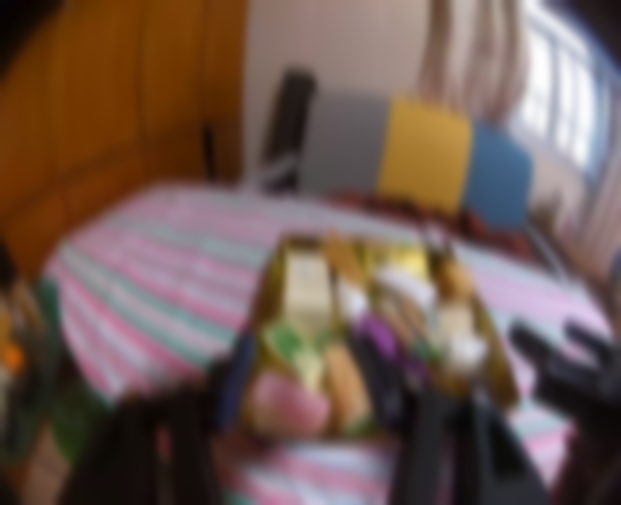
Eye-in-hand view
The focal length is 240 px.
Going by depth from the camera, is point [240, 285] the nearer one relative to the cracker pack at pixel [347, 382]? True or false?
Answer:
False.
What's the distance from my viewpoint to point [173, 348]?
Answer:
About 0.242 m.
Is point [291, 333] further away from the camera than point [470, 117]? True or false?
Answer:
False.
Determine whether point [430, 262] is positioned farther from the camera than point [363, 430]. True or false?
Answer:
True.
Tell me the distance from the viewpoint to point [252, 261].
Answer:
About 0.382 m.
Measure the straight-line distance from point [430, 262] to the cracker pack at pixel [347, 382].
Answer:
About 0.258 m.
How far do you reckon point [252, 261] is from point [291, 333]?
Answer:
About 0.184 m.
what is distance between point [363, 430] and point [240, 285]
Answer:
About 0.249 m.
